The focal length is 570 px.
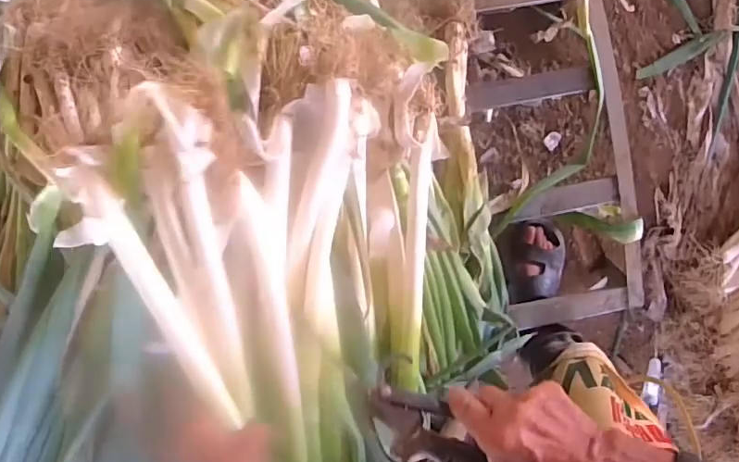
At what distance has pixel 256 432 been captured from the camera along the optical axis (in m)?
0.49

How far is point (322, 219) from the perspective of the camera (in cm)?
55.2

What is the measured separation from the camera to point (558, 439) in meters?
0.41

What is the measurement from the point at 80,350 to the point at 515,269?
2.657 ft

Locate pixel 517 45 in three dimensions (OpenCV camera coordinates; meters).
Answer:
(0.299, -0.353, 1.059)

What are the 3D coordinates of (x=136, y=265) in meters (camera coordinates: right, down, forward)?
(-0.195, 0.033, 0.456)

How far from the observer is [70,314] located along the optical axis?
22.00 inches

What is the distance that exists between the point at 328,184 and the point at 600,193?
498 mm

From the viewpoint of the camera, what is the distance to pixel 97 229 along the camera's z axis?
453 mm

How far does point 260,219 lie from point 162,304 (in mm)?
119

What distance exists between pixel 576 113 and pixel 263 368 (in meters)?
0.85

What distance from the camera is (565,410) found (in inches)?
16.63

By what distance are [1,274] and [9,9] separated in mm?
356

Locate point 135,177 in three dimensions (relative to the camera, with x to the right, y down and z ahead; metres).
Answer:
(-0.204, -0.044, 0.470)

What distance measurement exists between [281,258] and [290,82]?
0.543 ft

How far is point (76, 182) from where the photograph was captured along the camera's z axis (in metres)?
0.45

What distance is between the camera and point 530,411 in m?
0.42

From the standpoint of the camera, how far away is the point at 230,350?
0.48 meters
